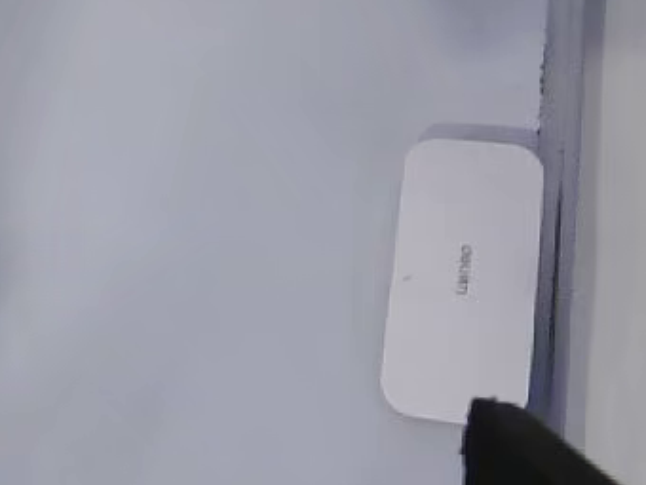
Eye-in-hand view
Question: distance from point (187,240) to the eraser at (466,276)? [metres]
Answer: About 0.137 m, straight-line.

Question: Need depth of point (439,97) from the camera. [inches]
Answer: Depth: 19.0 in.

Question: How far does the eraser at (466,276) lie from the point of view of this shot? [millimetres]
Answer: The depth is 436 mm.

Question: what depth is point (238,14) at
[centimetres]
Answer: It's about 50.6 cm away.

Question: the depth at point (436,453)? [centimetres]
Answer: Approximately 42.2 cm.

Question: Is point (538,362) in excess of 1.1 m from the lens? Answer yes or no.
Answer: no

